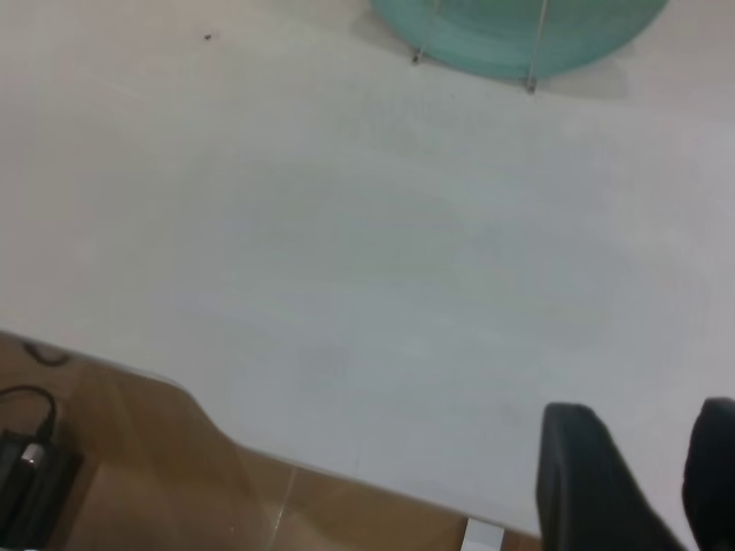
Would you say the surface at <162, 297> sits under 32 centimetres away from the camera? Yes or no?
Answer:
no
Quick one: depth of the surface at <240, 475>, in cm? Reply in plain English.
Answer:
The range from the camera to the surface at <240, 475> is 124.7 centimetres.
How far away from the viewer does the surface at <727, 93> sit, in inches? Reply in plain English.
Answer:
The surface at <727, 93> sits 19.7 inches from the camera.
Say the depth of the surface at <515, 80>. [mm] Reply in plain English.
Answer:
In camera coordinates, the surface at <515, 80> has a depth of 502 millimetres.
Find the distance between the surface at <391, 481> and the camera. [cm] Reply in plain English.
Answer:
From the lens, the surface at <391, 481> is about 39.9 centimetres away.
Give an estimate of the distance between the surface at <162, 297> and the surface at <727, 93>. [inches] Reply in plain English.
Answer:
The 3D distance between the surface at <162, 297> and the surface at <727, 93> comes to 16.3 inches.
